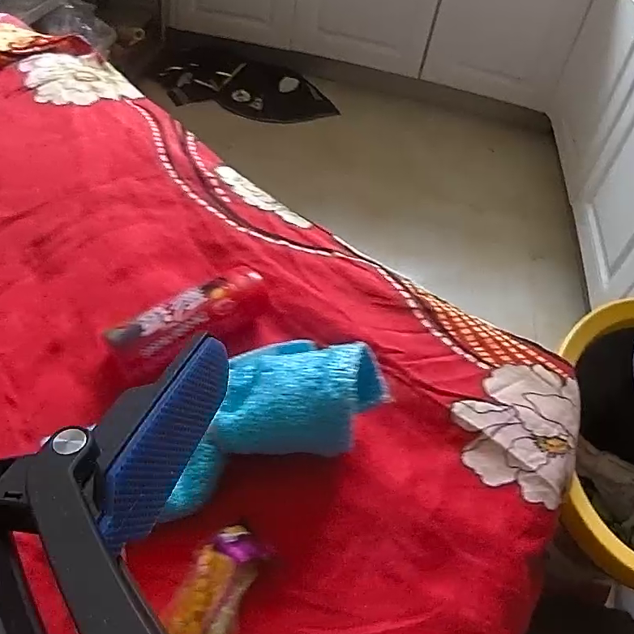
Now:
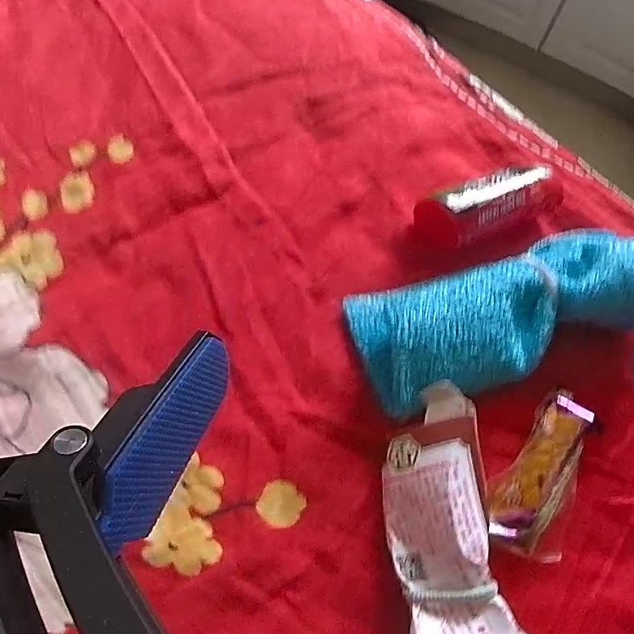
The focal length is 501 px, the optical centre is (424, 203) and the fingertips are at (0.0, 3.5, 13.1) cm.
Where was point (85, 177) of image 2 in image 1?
out of view
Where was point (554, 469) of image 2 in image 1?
[212, 606]
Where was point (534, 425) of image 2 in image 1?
[192, 563]
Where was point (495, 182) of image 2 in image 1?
[187, 301]
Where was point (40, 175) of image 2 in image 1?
out of view
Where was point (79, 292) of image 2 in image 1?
out of view
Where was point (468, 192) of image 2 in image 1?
[156, 317]
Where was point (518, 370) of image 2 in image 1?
[177, 509]
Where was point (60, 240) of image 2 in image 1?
out of view
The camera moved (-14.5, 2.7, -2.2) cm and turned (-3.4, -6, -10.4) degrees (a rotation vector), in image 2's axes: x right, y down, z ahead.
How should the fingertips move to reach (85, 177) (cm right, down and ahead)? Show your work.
Same point in image 1: out of view, so can't triangulate
Depth by eye ≈ 20.5 cm
Right of the camera ≈ -16.7 cm
Down from the camera ≈ -1.2 cm
Offset = (right, down, depth) - fingertips = (-16.7, -1.2, 20.5) - (0.0, 3.5, 13.1) = (-16.7, -4.7, 7.4) cm
Would closing now pinch that exact spot? no
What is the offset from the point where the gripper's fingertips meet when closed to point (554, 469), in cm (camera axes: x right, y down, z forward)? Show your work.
Same point in image 1: (212, 606)
Lens distortion: too large to triangulate
Depth by eye ≈ 17.3 cm
Right of the camera ≈ 5.1 cm
Down from the camera ≈ 10.5 cm
Offset = (right, down, depth) - fingertips = (5.1, 10.5, 17.3) - (0.0, 3.5, 13.1) = (5.1, 7.0, 4.2) cm
Would closing now pinch that exact spot? no
